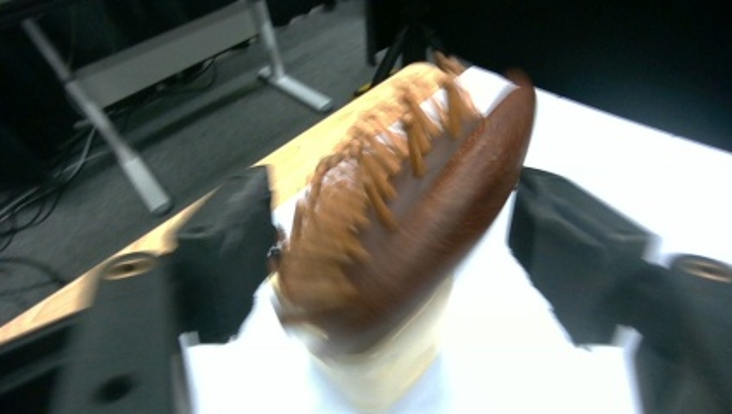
How much distance separates the camera from the surface at (631, 168) (m)?
0.4 m
From this vantage point, how far off is the surface at (323, 137) (m)?
0.5 m
Now find how far the surface at (332, 73) is from the surface at (713, 169). I need it in m.
1.7 m
